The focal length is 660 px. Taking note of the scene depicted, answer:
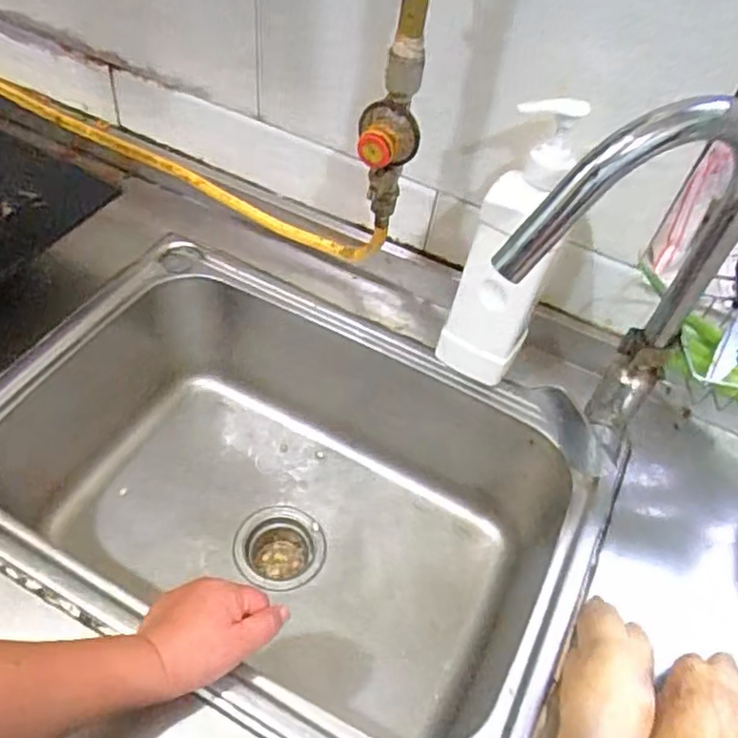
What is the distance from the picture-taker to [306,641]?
722 millimetres

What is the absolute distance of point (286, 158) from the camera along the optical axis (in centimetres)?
79.2

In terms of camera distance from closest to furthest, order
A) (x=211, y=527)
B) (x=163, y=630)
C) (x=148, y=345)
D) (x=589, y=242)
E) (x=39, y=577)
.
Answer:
(x=163, y=630) < (x=39, y=577) < (x=589, y=242) < (x=211, y=527) < (x=148, y=345)

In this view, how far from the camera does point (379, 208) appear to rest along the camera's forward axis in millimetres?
668

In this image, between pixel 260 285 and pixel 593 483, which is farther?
pixel 260 285

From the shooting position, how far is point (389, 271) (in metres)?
0.809

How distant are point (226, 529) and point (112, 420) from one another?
227 millimetres

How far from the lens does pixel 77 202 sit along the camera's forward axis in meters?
0.708

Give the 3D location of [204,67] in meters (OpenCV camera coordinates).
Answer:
(-0.188, -0.343, 0.763)

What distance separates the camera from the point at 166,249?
31.65 inches

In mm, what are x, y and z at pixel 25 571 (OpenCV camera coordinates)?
(-290, 171, 539)

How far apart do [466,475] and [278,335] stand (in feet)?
0.967

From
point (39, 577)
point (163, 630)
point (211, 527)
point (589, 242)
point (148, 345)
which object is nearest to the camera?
point (163, 630)

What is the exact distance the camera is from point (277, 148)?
789 mm

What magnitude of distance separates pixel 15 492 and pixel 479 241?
618 mm

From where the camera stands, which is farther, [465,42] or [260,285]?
[260,285]

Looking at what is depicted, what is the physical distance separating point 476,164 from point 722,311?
0.903 feet

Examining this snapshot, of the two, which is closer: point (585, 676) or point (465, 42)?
point (585, 676)

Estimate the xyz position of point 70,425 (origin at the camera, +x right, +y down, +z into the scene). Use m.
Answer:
(-0.386, 0.074, 0.836)

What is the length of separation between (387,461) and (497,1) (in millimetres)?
531

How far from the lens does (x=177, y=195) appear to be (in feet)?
2.928

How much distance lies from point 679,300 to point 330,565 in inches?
19.16

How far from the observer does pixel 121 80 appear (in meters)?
0.820
